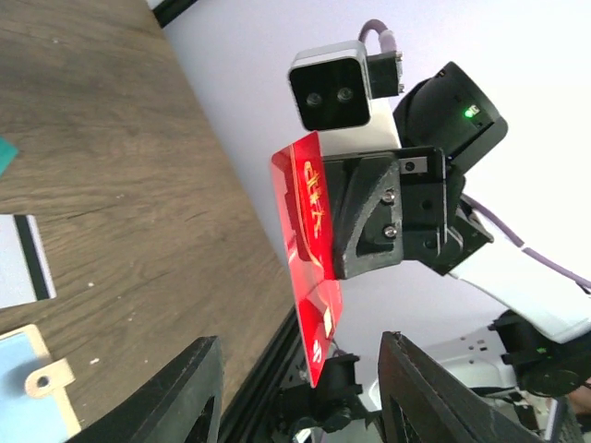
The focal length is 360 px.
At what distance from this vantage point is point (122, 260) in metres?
0.427

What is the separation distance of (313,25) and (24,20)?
490 mm

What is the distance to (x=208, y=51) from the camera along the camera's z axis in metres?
0.800

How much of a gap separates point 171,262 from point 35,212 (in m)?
0.178

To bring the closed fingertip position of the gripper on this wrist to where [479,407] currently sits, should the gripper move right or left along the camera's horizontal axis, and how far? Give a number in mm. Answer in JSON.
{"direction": "right", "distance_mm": 28}

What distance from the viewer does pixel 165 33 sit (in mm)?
819

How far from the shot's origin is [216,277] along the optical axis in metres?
0.575

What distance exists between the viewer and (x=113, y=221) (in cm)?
43.9

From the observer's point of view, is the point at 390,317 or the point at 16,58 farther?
the point at 390,317

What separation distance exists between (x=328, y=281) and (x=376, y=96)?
0.388ft

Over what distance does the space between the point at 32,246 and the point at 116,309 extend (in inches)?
4.10

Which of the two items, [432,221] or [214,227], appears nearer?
[432,221]

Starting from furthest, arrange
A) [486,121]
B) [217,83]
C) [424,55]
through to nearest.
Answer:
1. [217,83]
2. [424,55]
3. [486,121]

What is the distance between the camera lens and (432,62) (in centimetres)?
68.0

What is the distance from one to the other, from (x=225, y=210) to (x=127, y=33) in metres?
0.356

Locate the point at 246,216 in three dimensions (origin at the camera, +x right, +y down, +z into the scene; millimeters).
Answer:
(-109, -17, 743)

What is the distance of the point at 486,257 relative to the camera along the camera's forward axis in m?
0.338

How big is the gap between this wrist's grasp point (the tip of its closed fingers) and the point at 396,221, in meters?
0.133

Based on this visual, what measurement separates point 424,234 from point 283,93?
0.633m

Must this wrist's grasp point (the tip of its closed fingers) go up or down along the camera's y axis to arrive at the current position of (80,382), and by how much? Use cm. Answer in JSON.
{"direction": "down", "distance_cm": 11.1}

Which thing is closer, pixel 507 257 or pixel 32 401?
pixel 32 401

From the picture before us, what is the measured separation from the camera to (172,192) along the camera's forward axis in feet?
1.848

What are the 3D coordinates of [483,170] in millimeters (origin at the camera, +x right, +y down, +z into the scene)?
(354, -105, 692)

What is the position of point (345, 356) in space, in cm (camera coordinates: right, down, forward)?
(6.8, 19.4, 53.1)

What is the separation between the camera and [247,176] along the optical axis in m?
0.839

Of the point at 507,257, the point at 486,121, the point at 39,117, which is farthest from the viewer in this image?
the point at 39,117

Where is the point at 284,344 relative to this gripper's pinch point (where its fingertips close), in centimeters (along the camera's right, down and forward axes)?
(-2.7, 18.7, 57.2)
